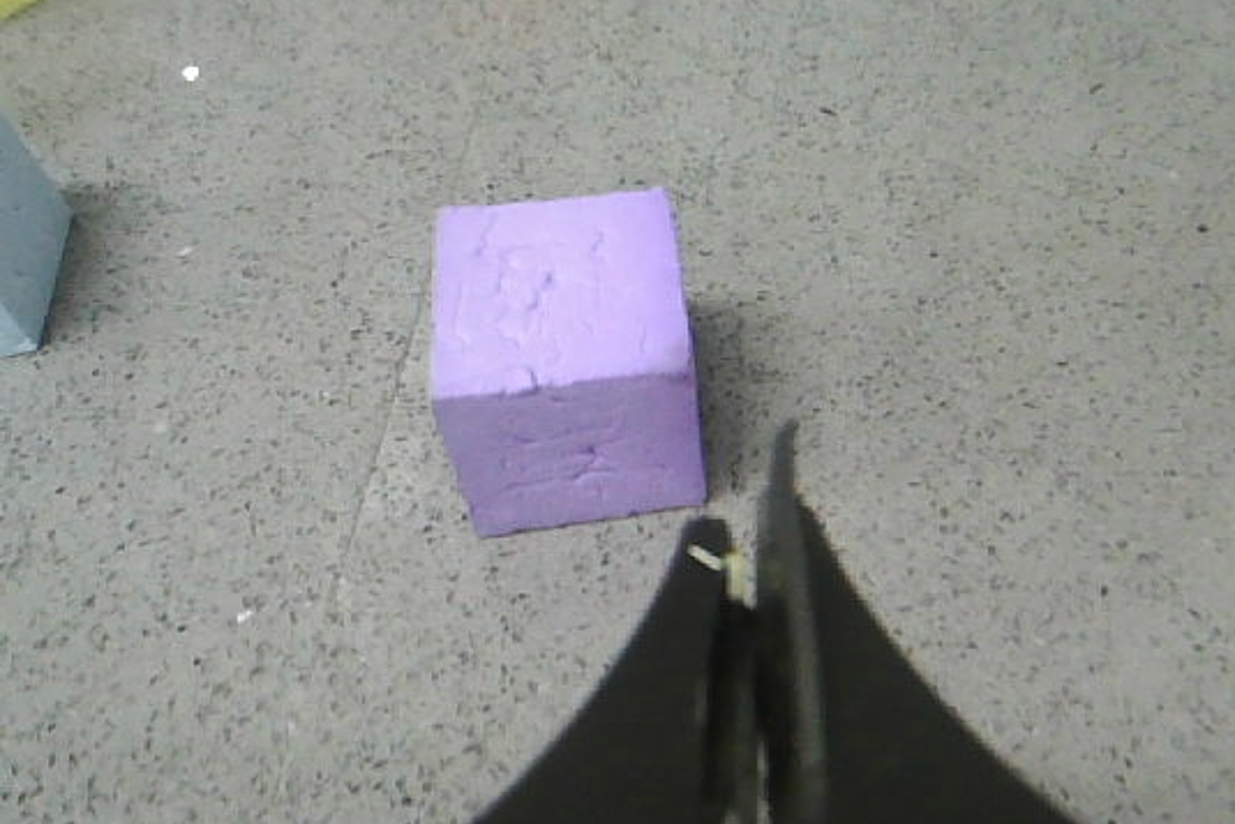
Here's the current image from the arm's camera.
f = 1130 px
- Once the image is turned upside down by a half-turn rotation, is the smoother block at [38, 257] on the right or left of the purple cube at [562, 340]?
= right
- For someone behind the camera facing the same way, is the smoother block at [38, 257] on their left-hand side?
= yes
